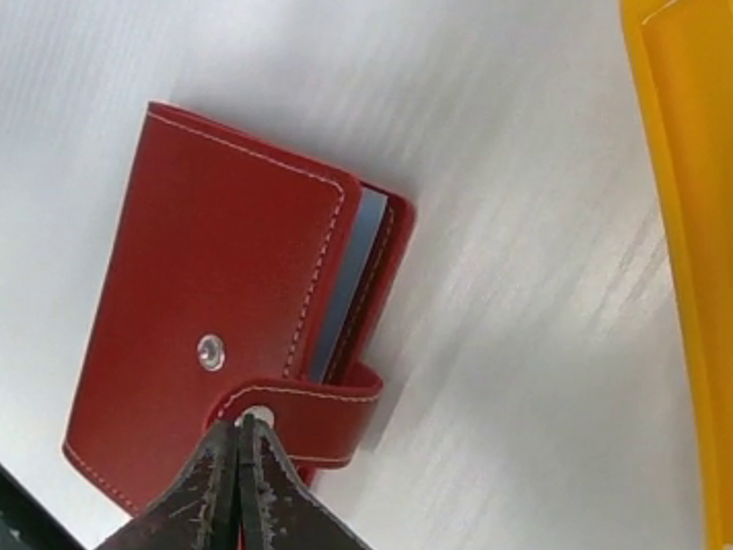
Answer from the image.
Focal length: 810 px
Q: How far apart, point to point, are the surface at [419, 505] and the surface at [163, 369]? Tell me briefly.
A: As the crow flies, the surface at [419, 505] to the surface at [163, 369] is 7.3 centimeters.
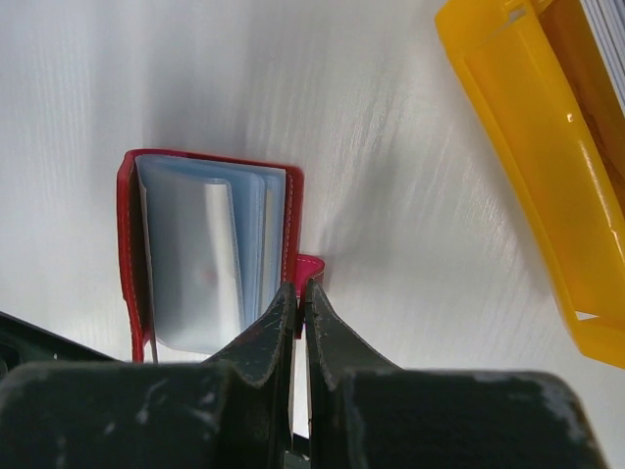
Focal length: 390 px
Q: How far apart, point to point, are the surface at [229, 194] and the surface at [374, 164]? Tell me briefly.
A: As the crow flies, the surface at [229, 194] to the surface at [374, 164] is 6.4 centimeters.
